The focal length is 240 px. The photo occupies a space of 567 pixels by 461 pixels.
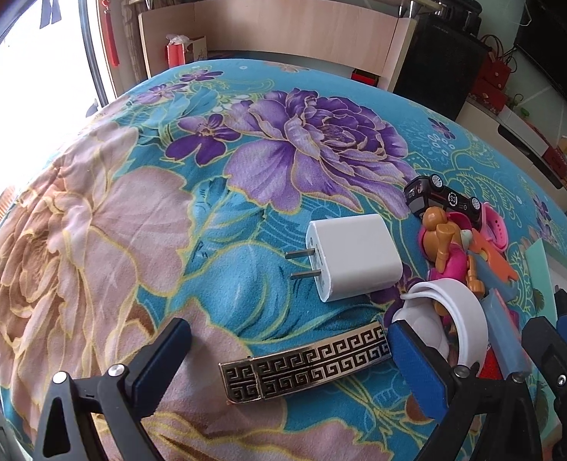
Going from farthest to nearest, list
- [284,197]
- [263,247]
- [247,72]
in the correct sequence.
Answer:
[247,72] → [284,197] → [263,247]

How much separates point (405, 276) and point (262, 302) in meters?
0.090

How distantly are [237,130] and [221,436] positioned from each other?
0.742ft

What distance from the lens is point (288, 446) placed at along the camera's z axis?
76 mm

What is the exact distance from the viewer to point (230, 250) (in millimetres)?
133

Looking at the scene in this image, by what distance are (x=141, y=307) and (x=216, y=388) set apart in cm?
5.9

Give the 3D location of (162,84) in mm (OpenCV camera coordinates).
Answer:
(-182, -224, 273)

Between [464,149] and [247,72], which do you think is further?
[247,72]

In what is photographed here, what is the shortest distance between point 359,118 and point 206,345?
0.265m

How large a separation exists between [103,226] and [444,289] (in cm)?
21.0

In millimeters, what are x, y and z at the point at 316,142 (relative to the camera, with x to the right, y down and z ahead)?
(29, -78, 199)

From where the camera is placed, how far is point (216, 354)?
99 mm

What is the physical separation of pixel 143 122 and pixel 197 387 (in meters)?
0.245

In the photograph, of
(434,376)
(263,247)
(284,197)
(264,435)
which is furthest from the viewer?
(284,197)

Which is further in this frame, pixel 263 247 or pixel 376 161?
pixel 376 161

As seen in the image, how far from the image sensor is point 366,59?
39.29 inches

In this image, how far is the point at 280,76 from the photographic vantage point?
11.75 inches

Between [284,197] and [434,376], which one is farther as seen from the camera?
[284,197]

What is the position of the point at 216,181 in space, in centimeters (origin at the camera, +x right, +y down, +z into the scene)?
(-4.8, -3.6, 16.5)

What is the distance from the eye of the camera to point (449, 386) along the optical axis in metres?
0.051

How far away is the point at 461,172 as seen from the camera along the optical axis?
213mm

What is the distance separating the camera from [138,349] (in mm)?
95

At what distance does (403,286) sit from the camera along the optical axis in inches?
5.08
